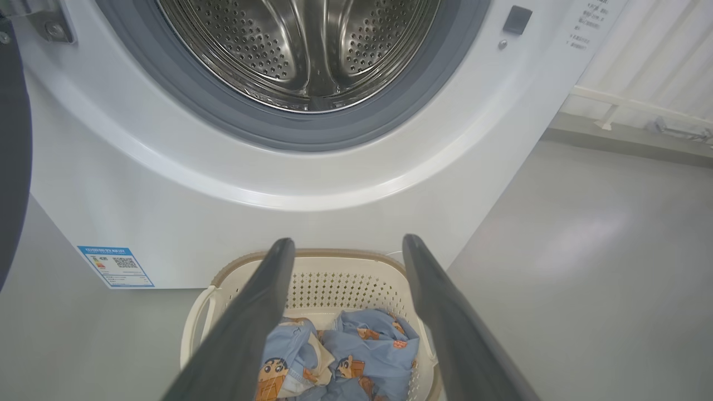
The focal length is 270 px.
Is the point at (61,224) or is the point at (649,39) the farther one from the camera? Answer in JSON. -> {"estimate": "point at (649,39)"}
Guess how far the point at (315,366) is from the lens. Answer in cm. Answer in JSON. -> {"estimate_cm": 35.6}
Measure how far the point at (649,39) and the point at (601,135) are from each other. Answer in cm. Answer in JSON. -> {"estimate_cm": 46.7}
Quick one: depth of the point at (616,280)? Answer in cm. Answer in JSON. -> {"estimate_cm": 71.3}
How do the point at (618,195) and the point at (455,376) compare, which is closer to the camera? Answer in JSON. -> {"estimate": "point at (455,376)"}
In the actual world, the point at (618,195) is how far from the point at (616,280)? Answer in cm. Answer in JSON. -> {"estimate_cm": 56.1}
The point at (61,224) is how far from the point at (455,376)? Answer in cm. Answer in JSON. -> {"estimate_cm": 47.6}
